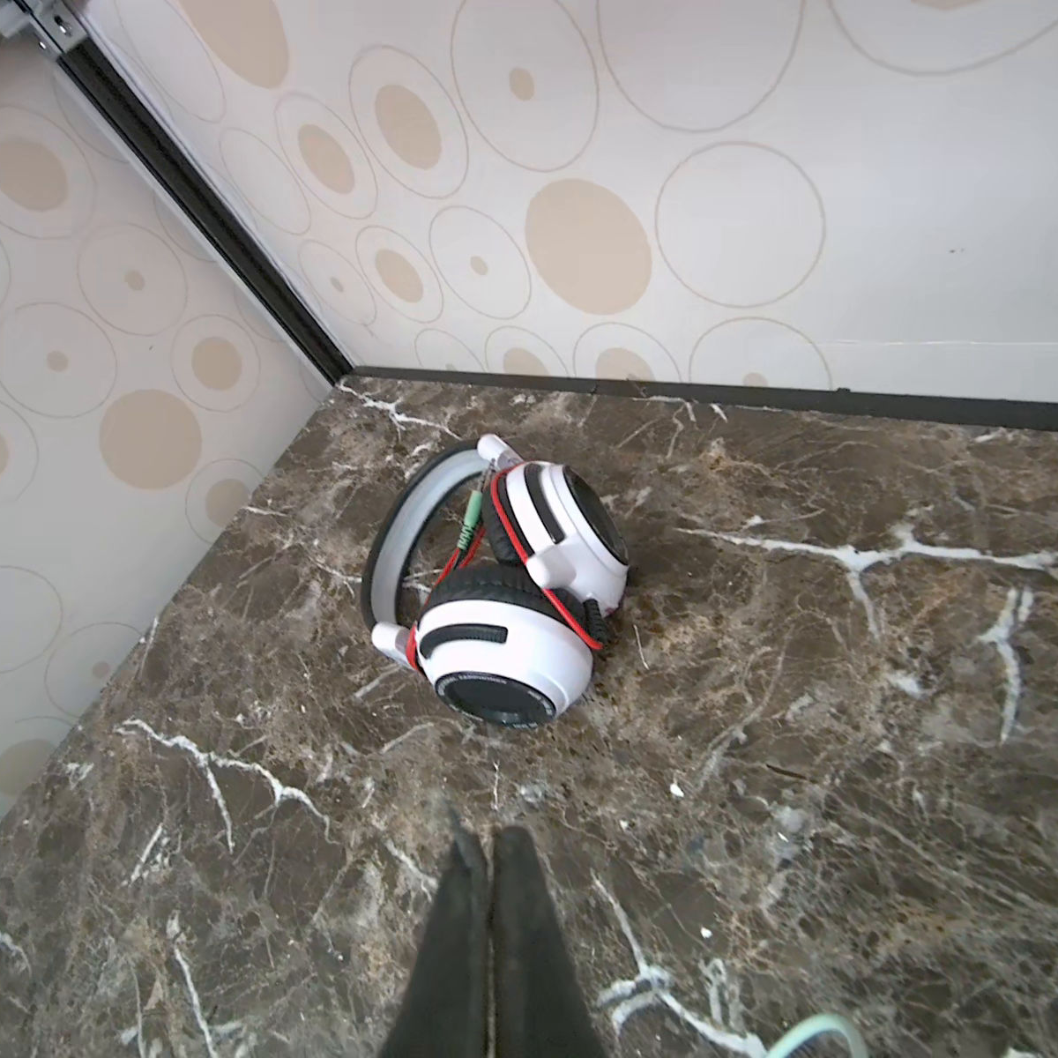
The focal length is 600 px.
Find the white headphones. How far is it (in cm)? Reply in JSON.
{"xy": [509, 633], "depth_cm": 29.1}
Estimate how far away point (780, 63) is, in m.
0.29
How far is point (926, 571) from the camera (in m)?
0.30
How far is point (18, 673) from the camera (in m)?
0.62
